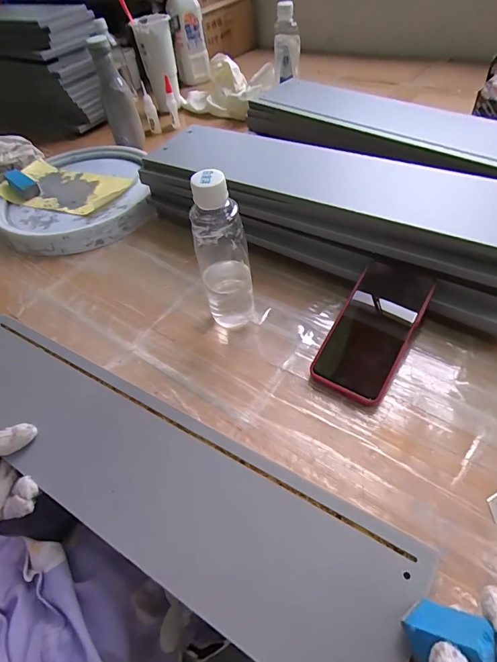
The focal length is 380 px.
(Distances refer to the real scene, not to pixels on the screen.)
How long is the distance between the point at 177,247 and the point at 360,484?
1.400 ft

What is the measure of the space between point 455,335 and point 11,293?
60.9 cm

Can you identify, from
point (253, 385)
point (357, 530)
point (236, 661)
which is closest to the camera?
point (357, 530)

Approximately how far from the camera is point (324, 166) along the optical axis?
0.604 m

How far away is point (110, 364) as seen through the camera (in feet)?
1.505

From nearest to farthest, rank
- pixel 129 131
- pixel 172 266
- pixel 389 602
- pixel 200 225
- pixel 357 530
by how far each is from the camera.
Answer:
pixel 389 602, pixel 357 530, pixel 200 225, pixel 172 266, pixel 129 131

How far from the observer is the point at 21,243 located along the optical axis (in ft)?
1.982

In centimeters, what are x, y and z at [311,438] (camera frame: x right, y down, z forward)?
(6.4, 10.7, 37.8)

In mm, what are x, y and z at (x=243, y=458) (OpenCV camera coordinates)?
(-5, 119, 353)

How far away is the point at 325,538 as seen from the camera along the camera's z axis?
0.307 m

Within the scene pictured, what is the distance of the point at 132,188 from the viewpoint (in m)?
0.664

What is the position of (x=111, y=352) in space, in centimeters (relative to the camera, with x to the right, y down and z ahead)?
(-17.1, 2.7, 47.0)

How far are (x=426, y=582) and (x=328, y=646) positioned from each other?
0.276ft

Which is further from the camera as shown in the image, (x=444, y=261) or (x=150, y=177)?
(x=150, y=177)

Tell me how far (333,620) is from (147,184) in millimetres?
599

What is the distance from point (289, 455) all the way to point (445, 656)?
0.179m

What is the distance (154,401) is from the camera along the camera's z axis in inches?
15.74

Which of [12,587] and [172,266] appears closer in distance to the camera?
[12,587]

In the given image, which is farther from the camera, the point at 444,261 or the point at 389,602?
the point at 444,261

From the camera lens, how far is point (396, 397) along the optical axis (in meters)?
0.392

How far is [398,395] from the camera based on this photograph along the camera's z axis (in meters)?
0.394

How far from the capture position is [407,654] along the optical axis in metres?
0.259

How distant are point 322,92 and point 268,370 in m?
0.640
